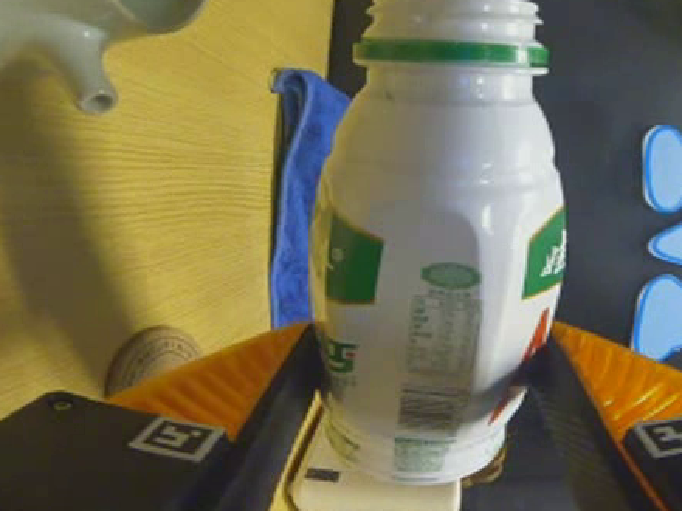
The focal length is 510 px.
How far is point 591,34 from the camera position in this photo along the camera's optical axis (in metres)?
0.476

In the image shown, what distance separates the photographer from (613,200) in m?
0.491

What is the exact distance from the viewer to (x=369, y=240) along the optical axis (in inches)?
4.01

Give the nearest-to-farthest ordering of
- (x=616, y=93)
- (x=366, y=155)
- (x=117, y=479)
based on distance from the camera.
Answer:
(x=117, y=479) → (x=366, y=155) → (x=616, y=93)

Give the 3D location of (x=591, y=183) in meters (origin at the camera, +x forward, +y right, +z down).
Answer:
(0.496, 0.268, -0.083)

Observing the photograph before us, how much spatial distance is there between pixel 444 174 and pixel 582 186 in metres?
0.475

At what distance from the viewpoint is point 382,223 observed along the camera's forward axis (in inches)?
3.91

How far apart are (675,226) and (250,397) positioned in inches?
21.26

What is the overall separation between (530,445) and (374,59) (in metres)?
0.591

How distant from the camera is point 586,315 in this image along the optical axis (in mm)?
532

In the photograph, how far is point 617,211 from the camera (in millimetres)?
491

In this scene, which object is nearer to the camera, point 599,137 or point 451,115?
point 451,115

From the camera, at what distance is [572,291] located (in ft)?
1.738

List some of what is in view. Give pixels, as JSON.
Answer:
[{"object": "uncapped water bottle", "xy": [440, 229]}]

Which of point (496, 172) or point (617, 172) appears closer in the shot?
point (496, 172)

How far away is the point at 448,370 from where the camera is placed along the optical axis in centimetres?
11.2

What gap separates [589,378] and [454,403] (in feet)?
0.108

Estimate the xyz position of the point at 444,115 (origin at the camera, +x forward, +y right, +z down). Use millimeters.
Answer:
(92, 20, -30)
